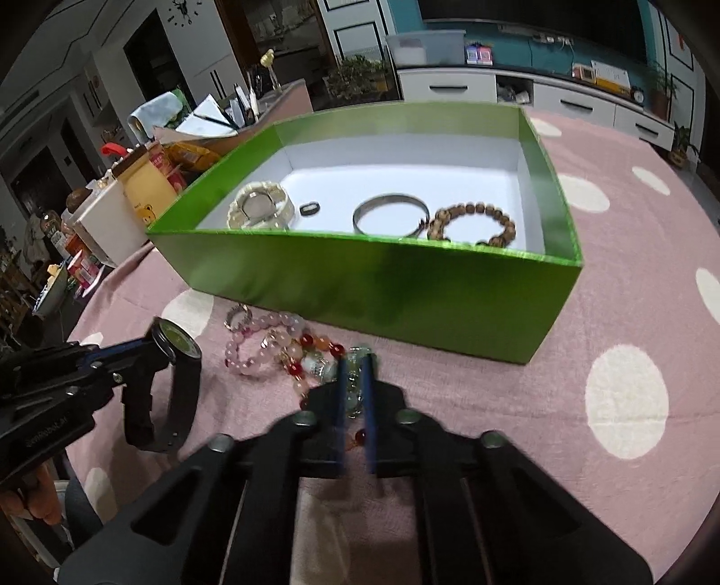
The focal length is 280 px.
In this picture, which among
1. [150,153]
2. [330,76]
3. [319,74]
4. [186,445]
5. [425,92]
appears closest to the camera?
[186,445]

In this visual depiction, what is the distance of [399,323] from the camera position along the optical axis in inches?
5.19

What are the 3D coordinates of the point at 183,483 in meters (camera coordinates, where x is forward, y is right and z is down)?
(0.049, -0.045, 0.050)

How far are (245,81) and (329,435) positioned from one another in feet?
9.291

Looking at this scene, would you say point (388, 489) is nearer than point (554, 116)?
Yes

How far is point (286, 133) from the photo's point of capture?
284 millimetres

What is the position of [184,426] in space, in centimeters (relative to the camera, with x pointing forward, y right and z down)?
(9.9, -7.9, 6.2)

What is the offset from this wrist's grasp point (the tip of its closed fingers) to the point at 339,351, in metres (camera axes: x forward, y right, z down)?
(0.019, -0.010, -0.005)

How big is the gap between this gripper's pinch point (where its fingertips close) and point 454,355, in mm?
51

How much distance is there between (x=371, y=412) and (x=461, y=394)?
0.059m

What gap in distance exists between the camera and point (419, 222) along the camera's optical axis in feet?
0.672

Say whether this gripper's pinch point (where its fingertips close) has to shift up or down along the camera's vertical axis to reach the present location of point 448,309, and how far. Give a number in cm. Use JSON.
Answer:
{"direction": "up", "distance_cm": 2.9}

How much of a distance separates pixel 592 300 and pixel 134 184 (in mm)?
499

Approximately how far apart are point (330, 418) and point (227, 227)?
23.7cm

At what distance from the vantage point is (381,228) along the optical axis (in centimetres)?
21.1

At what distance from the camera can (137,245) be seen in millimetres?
342

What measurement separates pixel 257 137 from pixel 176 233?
0.585ft

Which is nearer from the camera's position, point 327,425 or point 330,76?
point 327,425

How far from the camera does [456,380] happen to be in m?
0.128

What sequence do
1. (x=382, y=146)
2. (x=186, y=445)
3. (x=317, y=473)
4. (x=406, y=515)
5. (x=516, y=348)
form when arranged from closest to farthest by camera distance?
(x=317, y=473) < (x=406, y=515) < (x=516, y=348) < (x=186, y=445) < (x=382, y=146)

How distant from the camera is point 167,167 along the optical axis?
0.350 meters

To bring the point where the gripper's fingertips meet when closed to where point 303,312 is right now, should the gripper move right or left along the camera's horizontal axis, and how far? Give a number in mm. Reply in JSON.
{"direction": "left", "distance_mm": 32}

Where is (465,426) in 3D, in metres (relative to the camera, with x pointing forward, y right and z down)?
(0.112, 0.052, 0.063)

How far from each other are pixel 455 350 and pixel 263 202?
0.215m

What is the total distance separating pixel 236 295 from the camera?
188mm

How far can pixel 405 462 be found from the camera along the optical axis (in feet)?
0.216

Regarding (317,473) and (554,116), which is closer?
(317,473)
